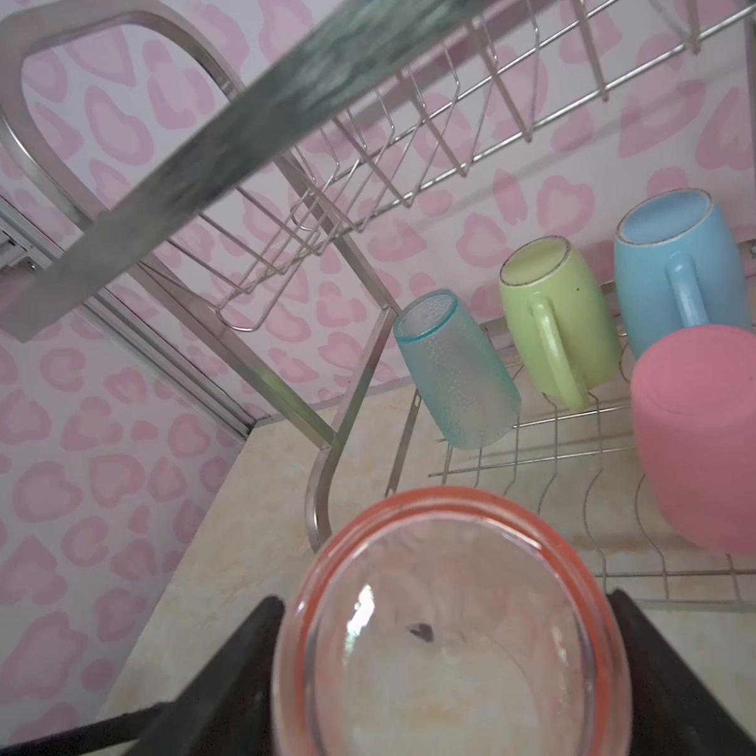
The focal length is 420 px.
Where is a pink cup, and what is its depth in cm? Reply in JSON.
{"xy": [721, 447], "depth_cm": 18.2}
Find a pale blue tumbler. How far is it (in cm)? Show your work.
Position in the image: (464, 384)
Edges: (414, 301), (497, 439)
Size in the image = √((497 − 414)² + (439 − 301)²) = 161 px
Actual size ≈ 12.9 cm
Distance from the camera = focal length × actual size / size in the image = 420 × 12.9 / 161 = 33.7 cm
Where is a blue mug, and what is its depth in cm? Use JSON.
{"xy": [678, 266], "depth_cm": 25.6}
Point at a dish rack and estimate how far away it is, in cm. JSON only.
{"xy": [397, 64], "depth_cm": 7.8}
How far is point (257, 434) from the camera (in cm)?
71.6
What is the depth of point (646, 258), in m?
0.268
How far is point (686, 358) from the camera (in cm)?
20.0
